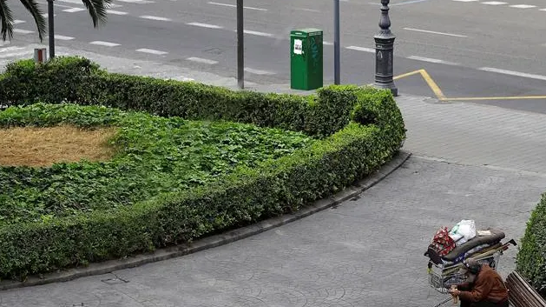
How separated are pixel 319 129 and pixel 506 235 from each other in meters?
4.76

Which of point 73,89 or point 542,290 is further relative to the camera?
point 73,89

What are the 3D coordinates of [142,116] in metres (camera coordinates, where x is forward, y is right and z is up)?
(19.78, -2.08, 0.58)

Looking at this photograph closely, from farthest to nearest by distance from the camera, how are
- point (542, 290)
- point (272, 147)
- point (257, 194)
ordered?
point (272, 147) → point (257, 194) → point (542, 290)

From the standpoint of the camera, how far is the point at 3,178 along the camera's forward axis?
15.7 m

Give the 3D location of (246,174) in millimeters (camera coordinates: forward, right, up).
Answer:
(15406, -336, -260)

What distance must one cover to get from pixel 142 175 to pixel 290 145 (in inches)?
105

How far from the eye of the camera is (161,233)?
14.1 m

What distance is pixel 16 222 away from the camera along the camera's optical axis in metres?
14.0

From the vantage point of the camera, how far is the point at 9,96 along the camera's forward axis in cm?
2085

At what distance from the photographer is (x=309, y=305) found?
1262 cm

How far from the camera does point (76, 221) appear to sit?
44.4 ft

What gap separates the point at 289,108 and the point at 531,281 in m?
7.74

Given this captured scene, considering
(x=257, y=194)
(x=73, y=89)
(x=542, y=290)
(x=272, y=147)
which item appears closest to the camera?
(x=542, y=290)

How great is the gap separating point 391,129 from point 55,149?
4901 mm

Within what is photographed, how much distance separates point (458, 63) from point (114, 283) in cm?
1477

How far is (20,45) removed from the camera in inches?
1176

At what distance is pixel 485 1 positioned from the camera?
35643 mm

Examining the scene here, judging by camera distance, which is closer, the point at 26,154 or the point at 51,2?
the point at 26,154

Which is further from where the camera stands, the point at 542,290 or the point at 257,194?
the point at 257,194

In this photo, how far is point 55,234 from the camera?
13343mm

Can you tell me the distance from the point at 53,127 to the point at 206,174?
413 cm

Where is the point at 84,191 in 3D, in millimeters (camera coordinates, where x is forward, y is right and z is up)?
(15412, -2346, -476)
